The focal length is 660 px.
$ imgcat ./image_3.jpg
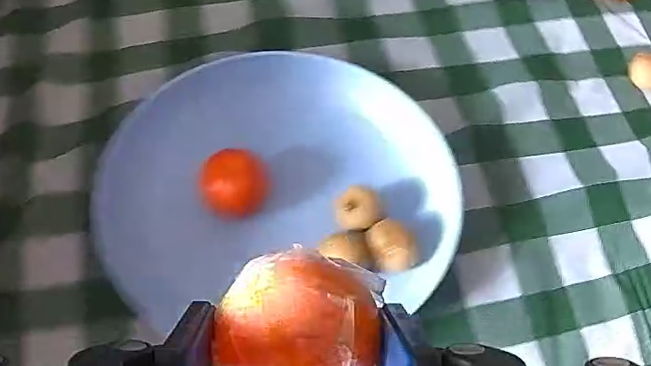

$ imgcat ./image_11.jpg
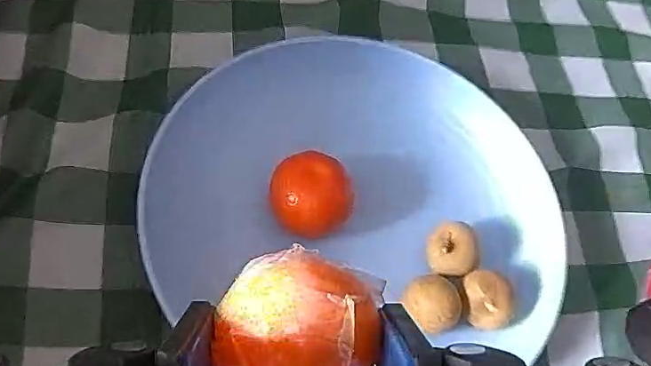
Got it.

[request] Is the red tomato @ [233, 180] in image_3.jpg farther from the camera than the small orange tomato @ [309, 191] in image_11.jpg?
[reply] Yes
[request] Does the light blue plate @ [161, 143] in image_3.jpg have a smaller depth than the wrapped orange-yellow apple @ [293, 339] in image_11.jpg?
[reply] No
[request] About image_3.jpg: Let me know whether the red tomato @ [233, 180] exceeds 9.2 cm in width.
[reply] No
